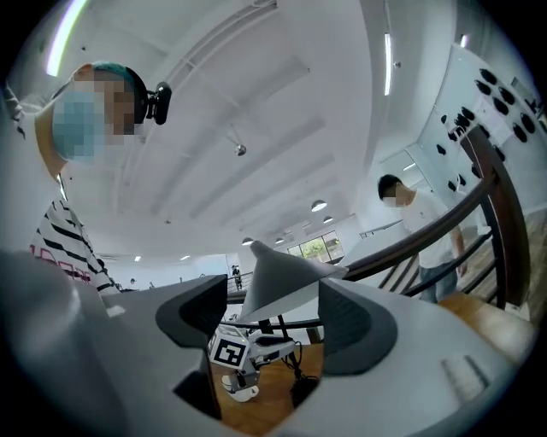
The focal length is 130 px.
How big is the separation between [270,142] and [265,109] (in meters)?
0.876

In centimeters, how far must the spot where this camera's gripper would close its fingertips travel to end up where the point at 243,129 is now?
314.8

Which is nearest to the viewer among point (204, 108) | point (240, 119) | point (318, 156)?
point (204, 108)

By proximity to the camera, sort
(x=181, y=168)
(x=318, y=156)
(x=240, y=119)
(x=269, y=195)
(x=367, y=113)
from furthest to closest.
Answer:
1. (x=269, y=195)
2. (x=318, y=156)
3. (x=181, y=168)
4. (x=240, y=119)
5. (x=367, y=113)

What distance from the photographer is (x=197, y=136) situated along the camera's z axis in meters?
2.246

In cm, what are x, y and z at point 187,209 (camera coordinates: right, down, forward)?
(-307.8, -24.1, 426.2)

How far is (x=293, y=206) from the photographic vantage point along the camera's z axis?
6.023 m

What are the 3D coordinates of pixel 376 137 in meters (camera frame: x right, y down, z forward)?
(1.641, -1.228, 1.510)

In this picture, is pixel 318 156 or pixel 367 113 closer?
pixel 367 113

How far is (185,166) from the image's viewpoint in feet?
9.072

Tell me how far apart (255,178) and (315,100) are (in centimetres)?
276.1

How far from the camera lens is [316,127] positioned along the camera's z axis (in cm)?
293.0

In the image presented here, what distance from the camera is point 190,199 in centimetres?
387.6

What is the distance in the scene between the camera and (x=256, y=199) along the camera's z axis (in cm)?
509.3

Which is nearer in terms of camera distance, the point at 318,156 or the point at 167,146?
the point at 167,146

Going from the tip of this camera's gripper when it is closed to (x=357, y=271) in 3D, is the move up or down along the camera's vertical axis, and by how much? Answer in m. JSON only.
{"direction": "down", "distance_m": 0.192}

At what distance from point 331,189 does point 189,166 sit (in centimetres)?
557.6

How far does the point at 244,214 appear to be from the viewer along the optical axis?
5.765m

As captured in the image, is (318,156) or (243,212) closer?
(318,156)

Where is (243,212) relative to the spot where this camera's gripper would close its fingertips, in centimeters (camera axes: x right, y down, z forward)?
(-125.2, -19.3, 553.2)

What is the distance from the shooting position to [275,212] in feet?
20.019

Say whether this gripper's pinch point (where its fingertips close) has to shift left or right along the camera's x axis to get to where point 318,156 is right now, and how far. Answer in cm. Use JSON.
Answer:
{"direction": "right", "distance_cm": 153.5}

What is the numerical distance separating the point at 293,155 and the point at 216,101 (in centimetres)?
252.5

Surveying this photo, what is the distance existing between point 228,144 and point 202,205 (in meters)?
2.578

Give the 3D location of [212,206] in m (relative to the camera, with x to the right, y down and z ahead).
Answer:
(-2.223, -0.376, 4.605)

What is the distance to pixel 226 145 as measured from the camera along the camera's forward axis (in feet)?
8.888

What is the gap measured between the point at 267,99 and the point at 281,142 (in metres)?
1.227
